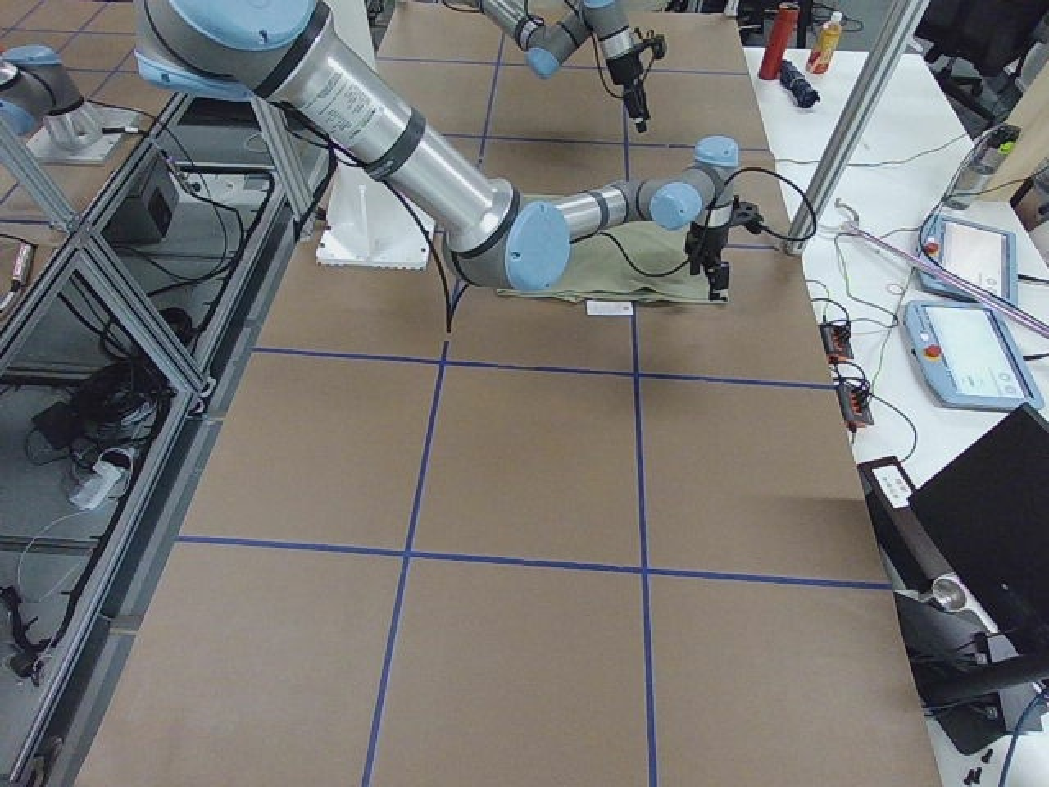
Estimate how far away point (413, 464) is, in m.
1.117
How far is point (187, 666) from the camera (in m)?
0.920
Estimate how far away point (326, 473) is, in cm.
111.0
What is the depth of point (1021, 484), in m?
0.802
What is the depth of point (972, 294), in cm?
145.4
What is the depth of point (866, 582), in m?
0.988
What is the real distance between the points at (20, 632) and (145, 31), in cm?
173.4
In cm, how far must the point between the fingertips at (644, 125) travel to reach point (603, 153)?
22.7
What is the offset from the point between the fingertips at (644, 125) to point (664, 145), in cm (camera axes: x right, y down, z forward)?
10.1, -4.3, 22.8
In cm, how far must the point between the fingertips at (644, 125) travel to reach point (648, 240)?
27.7
